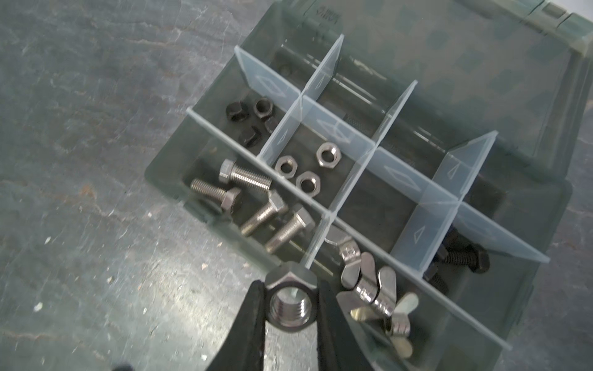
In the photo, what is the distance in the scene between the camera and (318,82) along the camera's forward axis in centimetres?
19.4

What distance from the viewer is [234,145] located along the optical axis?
167 millimetres

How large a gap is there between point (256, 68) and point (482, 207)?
0.836ft

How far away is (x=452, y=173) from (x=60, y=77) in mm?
435

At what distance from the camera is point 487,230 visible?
0.17 m

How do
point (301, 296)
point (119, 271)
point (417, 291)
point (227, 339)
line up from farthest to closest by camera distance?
point (119, 271), point (417, 291), point (301, 296), point (227, 339)

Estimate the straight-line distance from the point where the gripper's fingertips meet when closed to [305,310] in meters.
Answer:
0.01

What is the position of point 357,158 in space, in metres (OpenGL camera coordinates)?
(0.066, 0.018, -0.207)

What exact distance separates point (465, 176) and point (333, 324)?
0.542ft

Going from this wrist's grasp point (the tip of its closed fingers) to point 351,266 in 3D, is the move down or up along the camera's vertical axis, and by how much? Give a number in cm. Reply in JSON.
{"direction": "down", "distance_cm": 2.6}

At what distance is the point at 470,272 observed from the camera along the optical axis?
0.20 meters

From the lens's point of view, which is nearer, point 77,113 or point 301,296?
point 301,296

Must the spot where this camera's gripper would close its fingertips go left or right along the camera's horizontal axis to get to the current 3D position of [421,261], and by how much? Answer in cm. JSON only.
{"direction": "right", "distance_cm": 9.8}

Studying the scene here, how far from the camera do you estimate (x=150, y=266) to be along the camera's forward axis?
0.21 metres

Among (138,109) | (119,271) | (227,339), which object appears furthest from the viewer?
(138,109)

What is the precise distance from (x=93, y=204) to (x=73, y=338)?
12.0cm

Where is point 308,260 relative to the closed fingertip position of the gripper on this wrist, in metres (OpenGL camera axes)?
(0.014, -0.008, -0.061)

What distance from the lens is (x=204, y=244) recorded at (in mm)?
212

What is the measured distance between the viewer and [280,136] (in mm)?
184

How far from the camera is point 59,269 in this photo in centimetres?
21.0

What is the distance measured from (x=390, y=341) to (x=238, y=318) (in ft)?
0.59

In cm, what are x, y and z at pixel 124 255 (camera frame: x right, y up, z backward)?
(-17.0, -7.4, -21.2)

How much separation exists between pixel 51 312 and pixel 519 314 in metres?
0.41

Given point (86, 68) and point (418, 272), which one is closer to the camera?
point (418, 272)

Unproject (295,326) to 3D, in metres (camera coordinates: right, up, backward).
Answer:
(0.002, -0.058, -0.087)

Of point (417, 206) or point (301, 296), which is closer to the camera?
point (301, 296)

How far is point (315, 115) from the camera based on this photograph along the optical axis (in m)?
0.19
